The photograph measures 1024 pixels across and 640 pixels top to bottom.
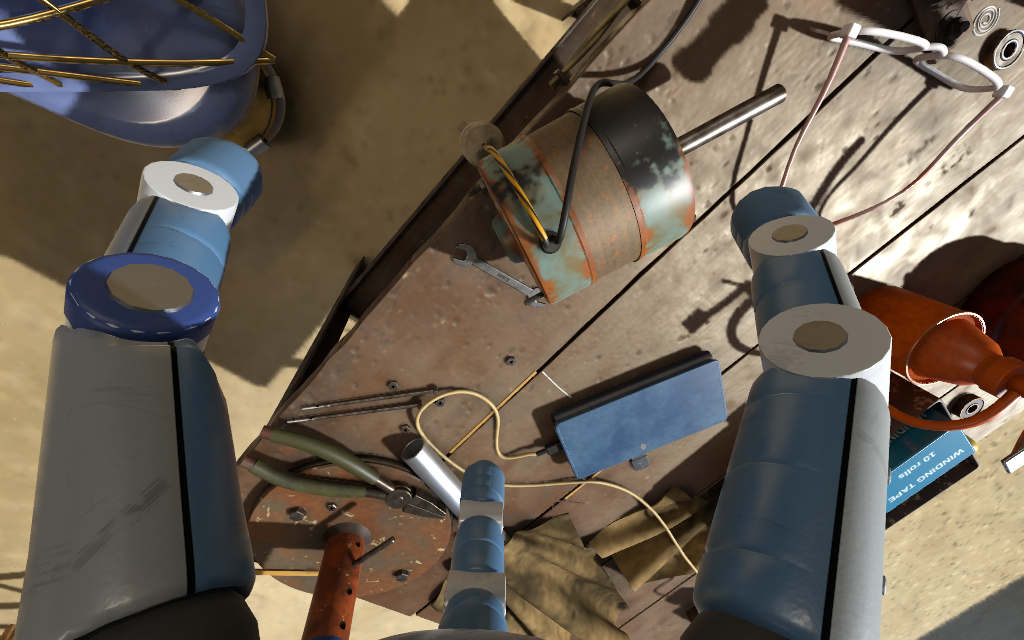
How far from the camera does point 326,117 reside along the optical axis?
85.7 centimetres

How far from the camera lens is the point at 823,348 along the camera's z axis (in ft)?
0.216

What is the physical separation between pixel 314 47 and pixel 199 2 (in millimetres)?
272

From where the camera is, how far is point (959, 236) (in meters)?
0.399

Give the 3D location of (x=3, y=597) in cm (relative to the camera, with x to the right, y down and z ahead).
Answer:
(-153.5, 83.7, 125.6)

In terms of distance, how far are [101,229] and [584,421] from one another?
1091 mm

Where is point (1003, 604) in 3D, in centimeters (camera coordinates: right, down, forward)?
(289.5, 167.6, 245.2)

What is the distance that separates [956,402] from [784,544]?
685mm

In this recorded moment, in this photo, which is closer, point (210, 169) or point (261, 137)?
point (210, 169)

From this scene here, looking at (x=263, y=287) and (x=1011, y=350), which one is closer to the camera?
(x=1011, y=350)

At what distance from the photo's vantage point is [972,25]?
0.311 m

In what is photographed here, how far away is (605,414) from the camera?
39.9cm

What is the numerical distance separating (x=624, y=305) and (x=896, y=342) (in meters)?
0.244

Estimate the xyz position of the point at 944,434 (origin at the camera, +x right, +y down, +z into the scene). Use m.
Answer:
(0.398, 0.105, 0.383)

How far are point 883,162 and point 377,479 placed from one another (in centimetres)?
52.2

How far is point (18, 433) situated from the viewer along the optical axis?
104.3 centimetres

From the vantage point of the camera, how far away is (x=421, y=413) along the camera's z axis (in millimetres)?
388

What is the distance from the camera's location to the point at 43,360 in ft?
3.202

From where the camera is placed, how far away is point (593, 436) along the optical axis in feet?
1.341

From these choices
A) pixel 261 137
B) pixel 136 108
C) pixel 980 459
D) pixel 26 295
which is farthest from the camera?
pixel 980 459

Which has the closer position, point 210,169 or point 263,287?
point 210,169

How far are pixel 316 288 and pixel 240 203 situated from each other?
39.22 inches

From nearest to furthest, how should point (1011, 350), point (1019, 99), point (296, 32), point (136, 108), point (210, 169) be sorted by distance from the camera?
point (210, 169) → point (1019, 99) → point (1011, 350) → point (136, 108) → point (296, 32)
